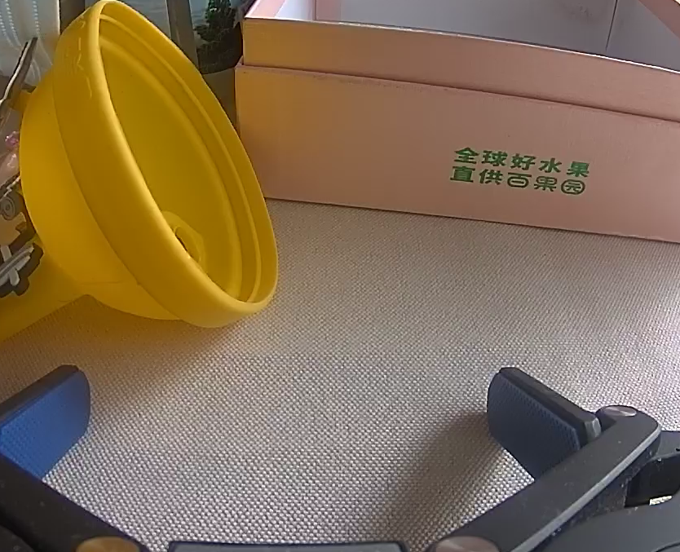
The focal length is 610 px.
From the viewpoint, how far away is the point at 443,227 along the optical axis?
21.1 centimetres

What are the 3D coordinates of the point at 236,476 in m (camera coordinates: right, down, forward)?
(-0.024, 0.048, 0.138)

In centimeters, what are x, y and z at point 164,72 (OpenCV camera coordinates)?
(-5.6, -6.5, 18.1)

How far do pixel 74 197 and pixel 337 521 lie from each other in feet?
0.306

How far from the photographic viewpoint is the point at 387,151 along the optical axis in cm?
20.0

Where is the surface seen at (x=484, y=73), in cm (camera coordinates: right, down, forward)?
(4.6, -6.2, 17.8)

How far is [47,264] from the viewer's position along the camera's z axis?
0.447 ft

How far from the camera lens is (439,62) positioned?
0.178 meters

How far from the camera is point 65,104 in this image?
118mm

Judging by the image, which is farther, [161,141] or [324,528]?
[161,141]

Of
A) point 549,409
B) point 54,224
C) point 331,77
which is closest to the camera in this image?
point 549,409

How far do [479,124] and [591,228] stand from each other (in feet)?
0.204

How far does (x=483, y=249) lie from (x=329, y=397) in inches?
3.19

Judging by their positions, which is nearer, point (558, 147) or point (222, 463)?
point (222, 463)

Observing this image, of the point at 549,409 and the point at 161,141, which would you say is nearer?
the point at 549,409

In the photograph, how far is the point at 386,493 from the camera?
0.451 feet

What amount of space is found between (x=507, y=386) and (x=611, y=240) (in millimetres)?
112

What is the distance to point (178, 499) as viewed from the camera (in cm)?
13.2

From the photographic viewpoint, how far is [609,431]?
0.086 metres

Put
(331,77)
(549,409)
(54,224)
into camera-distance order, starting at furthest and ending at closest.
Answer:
1. (331,77)
2. (54,224)
3. (549,409)

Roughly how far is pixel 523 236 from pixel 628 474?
0.466ft

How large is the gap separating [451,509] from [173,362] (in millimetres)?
83

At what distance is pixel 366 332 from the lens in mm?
175
